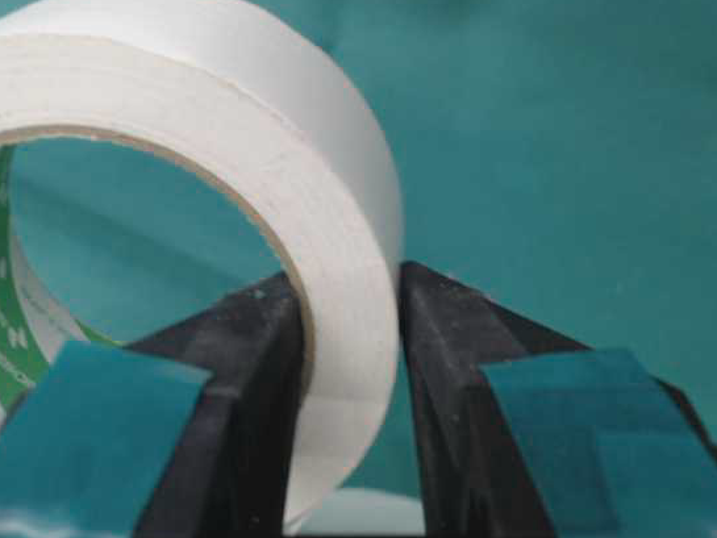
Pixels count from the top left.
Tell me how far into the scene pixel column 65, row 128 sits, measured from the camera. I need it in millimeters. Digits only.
115

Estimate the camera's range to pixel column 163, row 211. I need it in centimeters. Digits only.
40.2

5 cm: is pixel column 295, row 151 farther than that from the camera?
yes

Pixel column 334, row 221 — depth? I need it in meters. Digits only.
0.122

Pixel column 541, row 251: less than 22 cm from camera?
no

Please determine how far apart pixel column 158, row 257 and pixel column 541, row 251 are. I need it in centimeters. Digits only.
18.8

